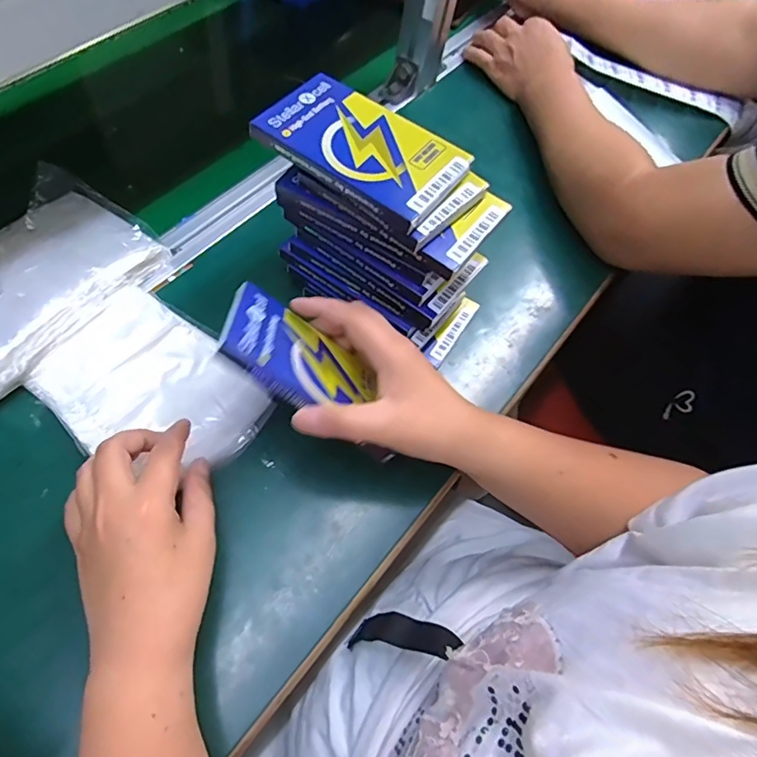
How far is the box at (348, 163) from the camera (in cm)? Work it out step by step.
Edges: (287, 94), (443, 198)
Physical size ≈ 12.7 cm
Apparent size = √((443 − 287)² + (198 − 94)²) = 187 px
Focal length ≈ 500 px
Depth = focal length × physical size ÷ apparent size = 500 × 12.7 ÷ 187 = 34.0 cm
